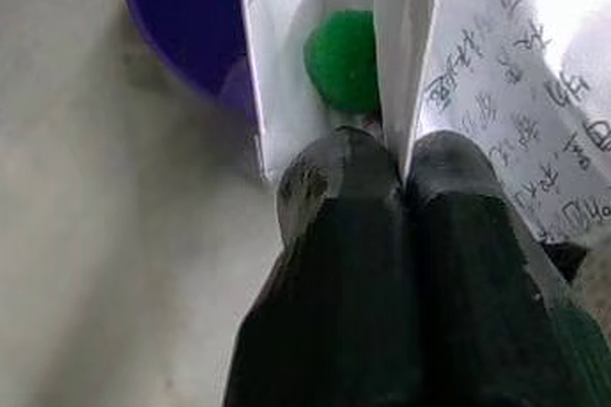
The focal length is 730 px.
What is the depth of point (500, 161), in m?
0.122
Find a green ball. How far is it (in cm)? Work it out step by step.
Location: (340, 62)
Edge pixels: (341, 11), (341, 110)
Size in the image = 110 - 11 = 99 px
True size ≈ 1.7 cm
Depth = focal length · true size / size in the image = 730 · 1.7 / 99 = 12.5 cm
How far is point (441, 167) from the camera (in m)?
0.095
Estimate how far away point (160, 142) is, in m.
0.814
